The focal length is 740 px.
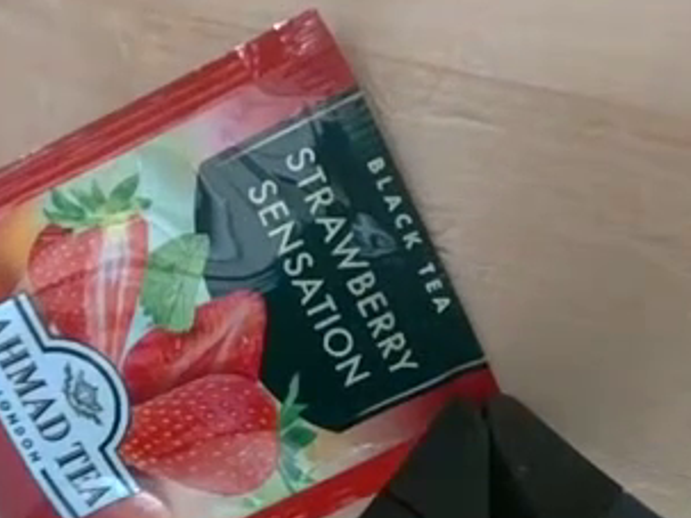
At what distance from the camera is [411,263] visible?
0.097 m

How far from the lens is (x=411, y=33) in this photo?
0.096 m

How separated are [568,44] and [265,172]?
41 millimetres

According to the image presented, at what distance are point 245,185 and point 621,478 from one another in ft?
0.207

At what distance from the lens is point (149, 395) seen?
103 mm

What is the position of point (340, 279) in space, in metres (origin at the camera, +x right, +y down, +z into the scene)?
(0.000, 0.003, 0.099)

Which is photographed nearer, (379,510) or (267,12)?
(379,510)

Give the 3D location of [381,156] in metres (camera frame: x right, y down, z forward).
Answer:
(0.005, -0.013, 0.096)

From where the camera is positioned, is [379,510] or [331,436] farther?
[331,436]

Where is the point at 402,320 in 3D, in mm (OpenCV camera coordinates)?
(8, 8, 98)

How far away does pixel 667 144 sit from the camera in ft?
0.287

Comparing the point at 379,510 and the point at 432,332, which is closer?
the point at 379,510

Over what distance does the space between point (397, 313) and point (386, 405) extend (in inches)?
0.50

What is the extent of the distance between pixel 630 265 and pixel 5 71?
0.093m

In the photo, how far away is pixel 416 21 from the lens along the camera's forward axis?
0.313 feet

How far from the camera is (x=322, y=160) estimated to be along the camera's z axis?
97 millimetres

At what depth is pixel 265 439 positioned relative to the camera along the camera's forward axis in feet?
0.337

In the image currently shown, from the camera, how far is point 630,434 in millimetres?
93

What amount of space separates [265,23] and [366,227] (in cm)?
3.0

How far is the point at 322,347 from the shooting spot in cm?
10.0

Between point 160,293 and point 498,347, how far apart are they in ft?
0.149
